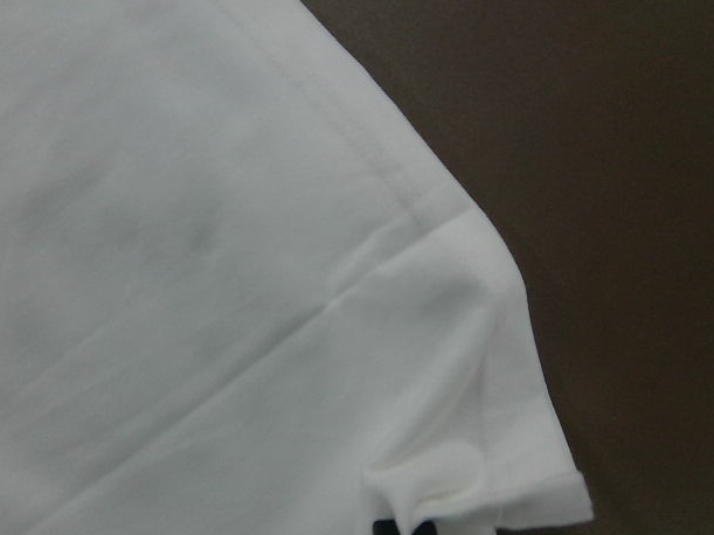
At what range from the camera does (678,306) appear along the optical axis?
0.593 ft

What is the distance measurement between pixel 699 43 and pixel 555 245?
90 millimetres

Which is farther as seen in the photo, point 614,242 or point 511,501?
point 614,242

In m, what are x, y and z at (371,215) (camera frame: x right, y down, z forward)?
(0.005, -0.018, 0.184)

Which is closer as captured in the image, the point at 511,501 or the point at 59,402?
the point at 511,501

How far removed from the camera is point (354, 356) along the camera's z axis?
0.589 ft

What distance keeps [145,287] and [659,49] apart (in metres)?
0.199

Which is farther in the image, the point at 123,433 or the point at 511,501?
the point at 123,433

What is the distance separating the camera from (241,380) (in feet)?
0.596

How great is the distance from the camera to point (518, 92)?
0.190m

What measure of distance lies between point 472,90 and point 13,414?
0.639 ft

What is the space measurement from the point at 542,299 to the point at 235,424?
0.111 m

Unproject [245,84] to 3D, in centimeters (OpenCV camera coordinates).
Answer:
(-3.9, -6.5, 19.1)

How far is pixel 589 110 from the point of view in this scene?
18.8 centimetres

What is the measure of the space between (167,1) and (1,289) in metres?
0.119

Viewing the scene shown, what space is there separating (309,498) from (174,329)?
7.1cm

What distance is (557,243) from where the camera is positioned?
18.4 centimetres

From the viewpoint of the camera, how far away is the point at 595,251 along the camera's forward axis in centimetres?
18.4

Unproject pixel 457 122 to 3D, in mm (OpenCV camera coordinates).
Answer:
(35, -51, 190)

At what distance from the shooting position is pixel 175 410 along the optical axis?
182mm

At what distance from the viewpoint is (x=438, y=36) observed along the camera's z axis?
0.634ft
